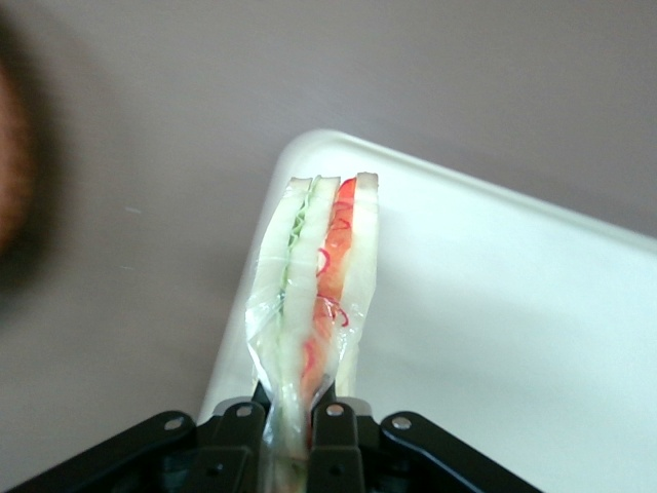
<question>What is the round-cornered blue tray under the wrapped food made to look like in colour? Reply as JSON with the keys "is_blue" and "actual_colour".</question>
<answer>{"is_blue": false, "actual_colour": "white"}</answer>
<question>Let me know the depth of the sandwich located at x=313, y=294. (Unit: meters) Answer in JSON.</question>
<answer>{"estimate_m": 0.141}</answer>
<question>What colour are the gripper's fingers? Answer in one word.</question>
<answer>Black</answer>
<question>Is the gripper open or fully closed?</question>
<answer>The gripper is partly closed, with its jaws around the wrapped food.</answer>
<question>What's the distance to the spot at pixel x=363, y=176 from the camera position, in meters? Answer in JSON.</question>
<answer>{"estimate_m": 0.180}</answer>
